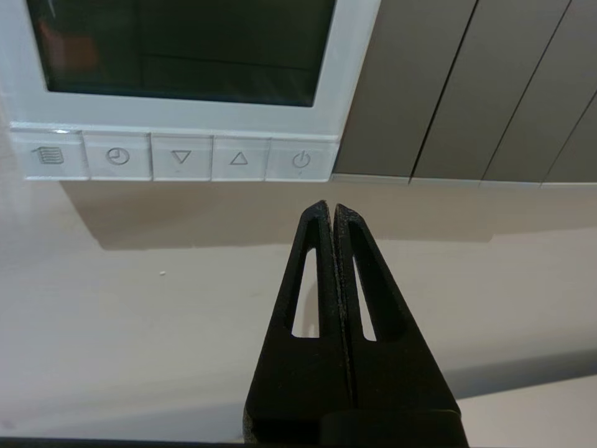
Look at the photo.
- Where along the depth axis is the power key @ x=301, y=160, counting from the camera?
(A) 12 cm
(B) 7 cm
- (A) 12 cm
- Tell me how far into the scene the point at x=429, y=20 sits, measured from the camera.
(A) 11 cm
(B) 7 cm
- (A) 11 cm
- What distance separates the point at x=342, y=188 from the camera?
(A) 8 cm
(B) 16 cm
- (B) 16 cm
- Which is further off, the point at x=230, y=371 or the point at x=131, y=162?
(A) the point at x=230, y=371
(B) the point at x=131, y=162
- (A) the point at x=230, y=371
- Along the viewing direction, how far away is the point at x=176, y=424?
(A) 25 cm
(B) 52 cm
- (A) 25 cm
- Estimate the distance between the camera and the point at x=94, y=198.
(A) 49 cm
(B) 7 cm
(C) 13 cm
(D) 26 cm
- (C) 13 cm
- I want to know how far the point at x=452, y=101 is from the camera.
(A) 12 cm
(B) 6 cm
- (A) 12 cm
